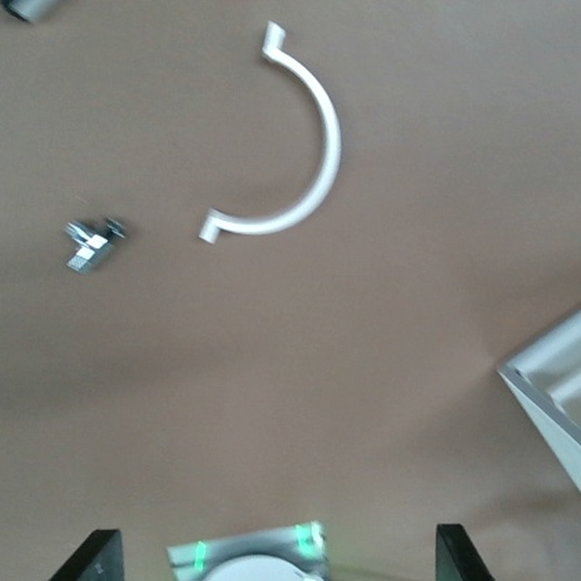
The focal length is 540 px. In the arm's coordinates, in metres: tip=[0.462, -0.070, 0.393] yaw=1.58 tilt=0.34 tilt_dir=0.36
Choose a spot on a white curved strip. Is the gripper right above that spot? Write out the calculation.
White curved strip: pixel (218, 221)
Spot straight below the gripper: (255, 243)
Gap right in the picture ≈ -0.034 m
Gap up in the picture ≈ 0.026 m
Picture right, in the arm's axes = (cos(yaw), sin(yaw)) = (cos(1.58), sin(1.58)) = (-0.009, 1.000)
Picture up, in the arm's axes = (-sin(yaw), cos(yaw)) = (-1.000, -0.009)
Move = gap right × picture right + gap up × picture up = -0.034 × (-0.009, 1.000) + 0.026 × (-1.000, -0.009) = (-0.026, -0.034) m
Target = tip + move = (0.462, -0.070) + (-0.026, -0.034) = (0.436, -0.104) m
Length of the move = √((-0.026)² + (-0.034)²) = 0.043 m
Lined up (within 0.02 m)? 0.043 ≥ 0.02, so no
